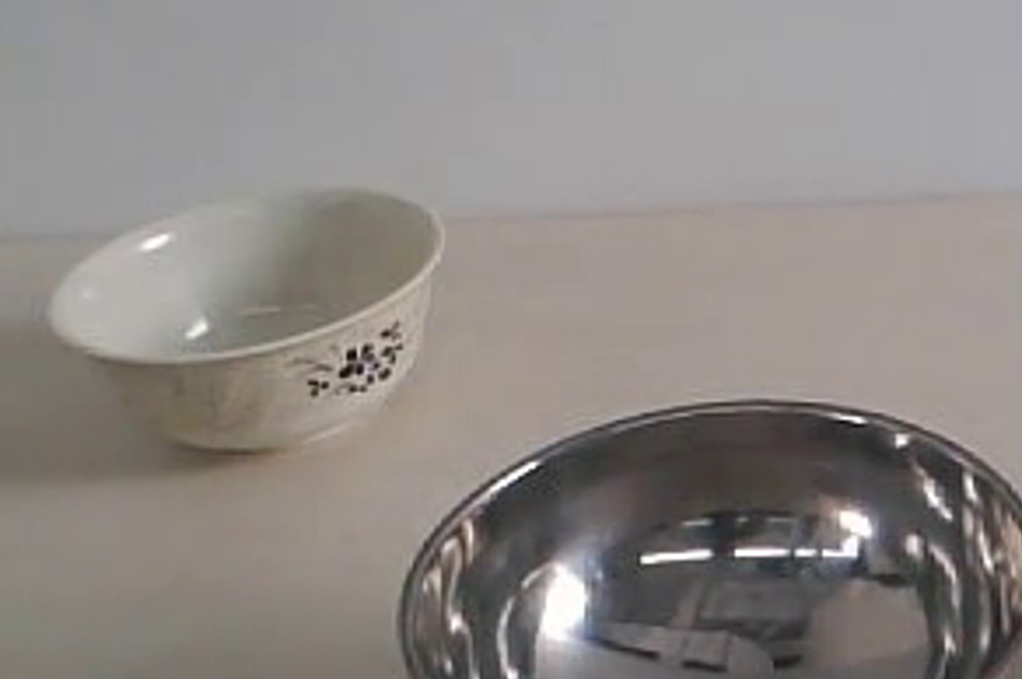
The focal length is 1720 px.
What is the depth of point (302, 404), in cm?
54.1
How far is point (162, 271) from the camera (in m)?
0.598
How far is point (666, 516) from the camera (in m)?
0.416
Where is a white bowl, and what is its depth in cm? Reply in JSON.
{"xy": [246, 316], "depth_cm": 61.2}
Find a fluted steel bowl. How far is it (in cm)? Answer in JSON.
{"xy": [722, 596], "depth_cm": 40.4}
